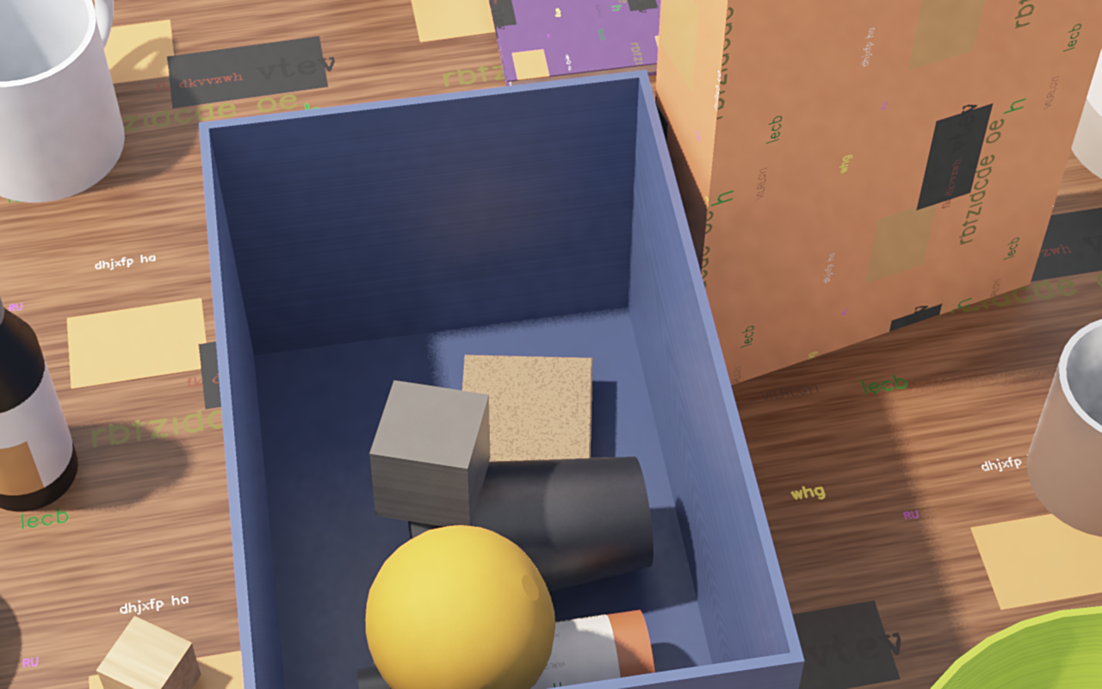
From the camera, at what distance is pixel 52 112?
1030mm

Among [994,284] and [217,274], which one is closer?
[217,274]

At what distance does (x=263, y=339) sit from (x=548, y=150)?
0.184 meters

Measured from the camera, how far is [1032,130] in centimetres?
93.5

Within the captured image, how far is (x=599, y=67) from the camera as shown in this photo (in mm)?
1125

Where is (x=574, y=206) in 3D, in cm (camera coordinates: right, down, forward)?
(1.1, -6.6, 96.2)

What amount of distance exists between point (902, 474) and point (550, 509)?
0.194m

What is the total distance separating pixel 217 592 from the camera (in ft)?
3.067

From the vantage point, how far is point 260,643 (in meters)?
0.775

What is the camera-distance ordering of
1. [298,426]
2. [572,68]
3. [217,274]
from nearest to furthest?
1. [217,274]
2. [298,426]
3. [572,68]

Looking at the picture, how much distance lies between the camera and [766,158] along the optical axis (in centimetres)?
87.2

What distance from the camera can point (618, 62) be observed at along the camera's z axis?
1.128m

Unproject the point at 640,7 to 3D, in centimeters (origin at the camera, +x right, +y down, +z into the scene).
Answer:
(5.1, -19.4, 115.4)

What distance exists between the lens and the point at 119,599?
932 millimetres

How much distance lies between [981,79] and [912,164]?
0.052 m

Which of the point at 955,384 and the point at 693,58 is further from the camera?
the point at 955,384

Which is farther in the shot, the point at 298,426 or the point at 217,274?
the point at 298,426

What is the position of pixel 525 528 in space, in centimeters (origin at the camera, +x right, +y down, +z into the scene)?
(-1.1, 8.0, 87.9)

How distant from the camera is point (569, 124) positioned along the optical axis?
3.003 ft

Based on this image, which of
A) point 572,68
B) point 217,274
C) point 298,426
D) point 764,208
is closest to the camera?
point 217,274

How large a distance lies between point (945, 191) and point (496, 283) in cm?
22.3

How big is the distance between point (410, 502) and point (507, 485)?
0.164ft

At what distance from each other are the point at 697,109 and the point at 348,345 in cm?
25.2
